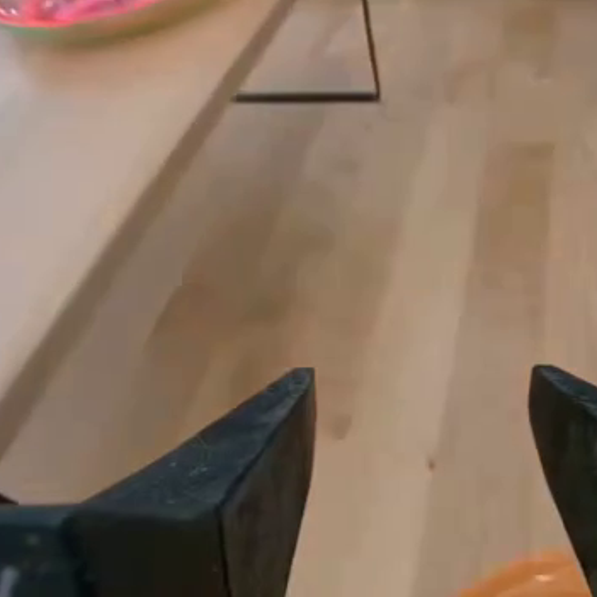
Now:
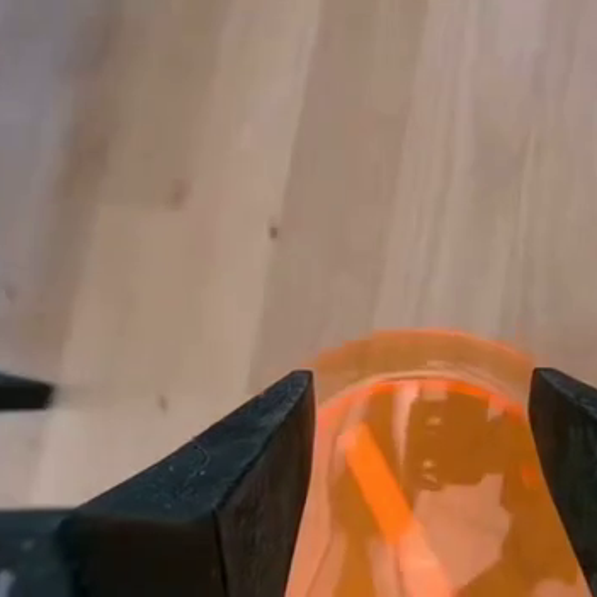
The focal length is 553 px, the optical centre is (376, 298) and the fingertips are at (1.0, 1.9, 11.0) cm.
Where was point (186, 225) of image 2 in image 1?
[349, 453]
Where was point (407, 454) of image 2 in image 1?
out of view
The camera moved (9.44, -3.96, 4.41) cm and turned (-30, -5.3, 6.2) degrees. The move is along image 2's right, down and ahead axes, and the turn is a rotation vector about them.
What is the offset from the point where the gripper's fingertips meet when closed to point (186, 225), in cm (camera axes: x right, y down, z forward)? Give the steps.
Same point in image 1: (349, 453)
Lens distortion: small
Without the rotation = (349, 453) rotated by (30, 5.3, -6.2) degrees = (402, 156)
Shift in x = 402 - 186 = 216 px
Pixels from centre = 402 - 376 = 26 px
Depth = (focal length · move right - pixels from centre · move ahead) / shift = (553 · 9.44 - 26 · 4.41) / 216 = (5220.32 - 114.66) / 216 = 5105.66 / 216 = 23.6 cm
Right of the camera = (x - centre x) · depth / focal length = (186 - 376) · 23.6 / 553 = -8.1 cm
Down from the camera = (y - centre y) · depth / focal length = (225 - 298) · 23.6 / 553 = -3.1 cm
Offset = (right, down, depth) - fingertips = (-8.1, -3.1, 23.6) - (1.0, 1.9, 11.0) = (-9.1, -5.0, 12.6) cm
Between the fingers? no
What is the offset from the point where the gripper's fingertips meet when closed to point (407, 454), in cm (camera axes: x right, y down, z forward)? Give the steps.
Same point in image 1: out of view, so can't triangulate
Estimated depth ≈ 19.5 cm
Right of the camera = (x - centre x) · depth / focal length = (407 - 376) · 19.5 / 553 = 1.1 cm
Down from the camera = (y - centre y) · depth / focal length = (454 - 298) · 19.5 / 553 = 5.5 cm
Offset = (right, down, depth) - fingertips = (1.1, 5.5, 19.5) - (1.0, 1.9, 11.0) = (0.1, 3.6, 8.5) cm
Between the fingers? no
